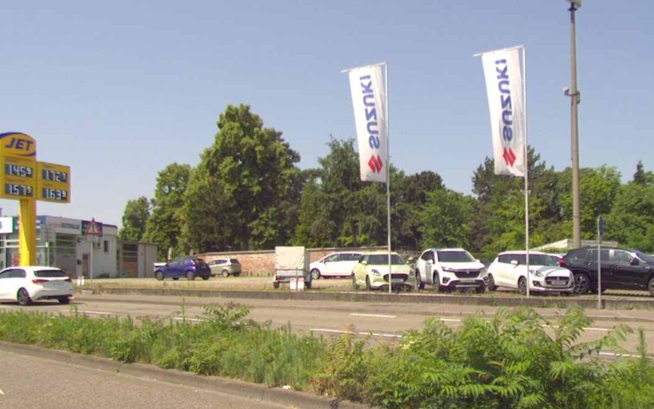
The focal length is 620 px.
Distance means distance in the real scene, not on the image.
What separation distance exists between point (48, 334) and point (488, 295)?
15009 millimetres

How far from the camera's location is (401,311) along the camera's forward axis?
18.0 m

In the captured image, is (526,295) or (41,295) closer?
(526,295)

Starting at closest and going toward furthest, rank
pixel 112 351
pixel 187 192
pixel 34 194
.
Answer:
pixel 112 351
pixel 34 194
pixel 187 192

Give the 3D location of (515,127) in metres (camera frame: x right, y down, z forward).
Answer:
(5.98, -2.36, 19.60)

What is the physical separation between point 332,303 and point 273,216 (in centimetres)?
4649

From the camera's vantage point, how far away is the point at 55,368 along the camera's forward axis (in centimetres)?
953

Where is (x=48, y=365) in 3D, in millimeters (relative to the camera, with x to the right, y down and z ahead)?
(-4290, 2424, 9730)

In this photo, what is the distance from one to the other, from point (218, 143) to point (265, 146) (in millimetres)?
5433

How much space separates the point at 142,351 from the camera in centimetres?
878

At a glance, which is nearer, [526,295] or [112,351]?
[112,351]

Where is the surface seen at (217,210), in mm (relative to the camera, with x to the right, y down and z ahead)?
(-10448, 629, 60927)

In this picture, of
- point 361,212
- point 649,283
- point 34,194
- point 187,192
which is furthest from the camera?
point 187,192

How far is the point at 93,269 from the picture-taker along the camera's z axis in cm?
5299

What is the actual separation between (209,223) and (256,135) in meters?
12.6

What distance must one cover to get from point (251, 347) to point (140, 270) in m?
64.7

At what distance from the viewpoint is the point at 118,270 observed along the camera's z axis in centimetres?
6666

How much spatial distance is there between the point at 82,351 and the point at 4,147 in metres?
28.2

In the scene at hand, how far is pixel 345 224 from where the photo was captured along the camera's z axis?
48.8 meters

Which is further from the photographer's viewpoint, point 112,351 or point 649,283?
point 649,283

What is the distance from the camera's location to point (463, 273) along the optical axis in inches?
818

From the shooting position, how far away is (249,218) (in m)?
67.8

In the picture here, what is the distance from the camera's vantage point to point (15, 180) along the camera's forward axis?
3445 cm
